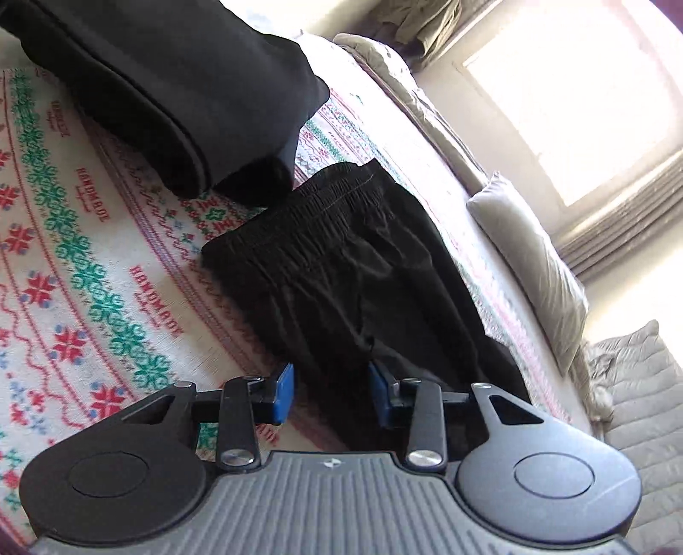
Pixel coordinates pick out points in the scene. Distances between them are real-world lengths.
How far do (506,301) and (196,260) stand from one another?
55.7 centimetres

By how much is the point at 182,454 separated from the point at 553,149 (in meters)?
2.781

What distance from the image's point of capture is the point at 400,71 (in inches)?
39.50

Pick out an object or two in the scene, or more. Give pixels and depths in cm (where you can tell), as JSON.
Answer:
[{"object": "black pants", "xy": [341, 273], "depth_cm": 19.3}, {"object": "folded black garment", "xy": [170, 86]}]

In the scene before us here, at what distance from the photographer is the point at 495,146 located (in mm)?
1984

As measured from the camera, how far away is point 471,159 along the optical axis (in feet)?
3.404

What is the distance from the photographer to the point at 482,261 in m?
0.535

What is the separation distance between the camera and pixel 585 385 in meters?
1.010

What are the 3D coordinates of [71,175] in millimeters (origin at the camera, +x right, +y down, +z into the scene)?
(-118, -53, 102)

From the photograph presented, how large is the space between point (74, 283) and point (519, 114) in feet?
8.884

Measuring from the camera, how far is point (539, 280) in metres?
0.783

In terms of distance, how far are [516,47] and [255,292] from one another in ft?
9.054

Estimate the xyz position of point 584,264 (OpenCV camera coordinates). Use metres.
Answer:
(2.030, -0.212, 1.953)

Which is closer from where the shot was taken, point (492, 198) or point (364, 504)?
point (364, 504)

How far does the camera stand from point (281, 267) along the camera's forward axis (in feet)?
0.537

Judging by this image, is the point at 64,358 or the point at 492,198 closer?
the point at 64,358

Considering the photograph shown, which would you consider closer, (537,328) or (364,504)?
(364,504)

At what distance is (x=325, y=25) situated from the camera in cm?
146.6
